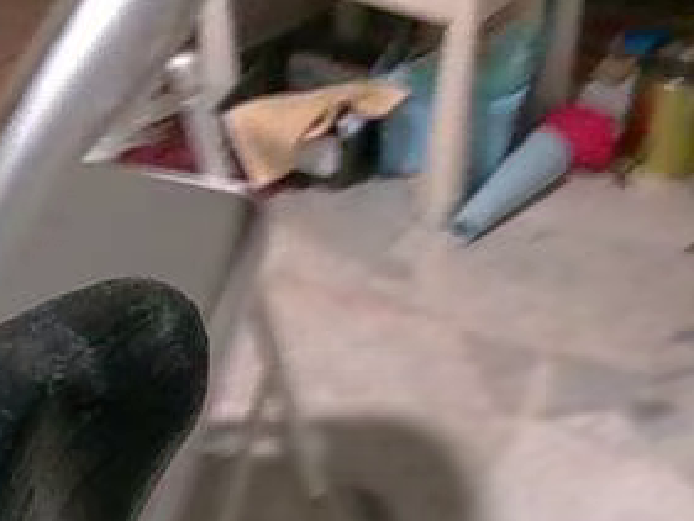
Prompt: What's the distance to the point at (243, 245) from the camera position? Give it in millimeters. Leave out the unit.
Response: 792

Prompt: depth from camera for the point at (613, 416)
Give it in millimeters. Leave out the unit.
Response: 1194

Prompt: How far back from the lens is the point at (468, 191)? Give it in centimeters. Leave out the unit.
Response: 151.8

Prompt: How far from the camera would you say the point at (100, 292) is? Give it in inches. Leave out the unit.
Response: 3.8

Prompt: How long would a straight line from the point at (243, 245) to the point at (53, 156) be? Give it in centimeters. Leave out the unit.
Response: 40.6

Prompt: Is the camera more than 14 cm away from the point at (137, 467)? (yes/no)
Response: no

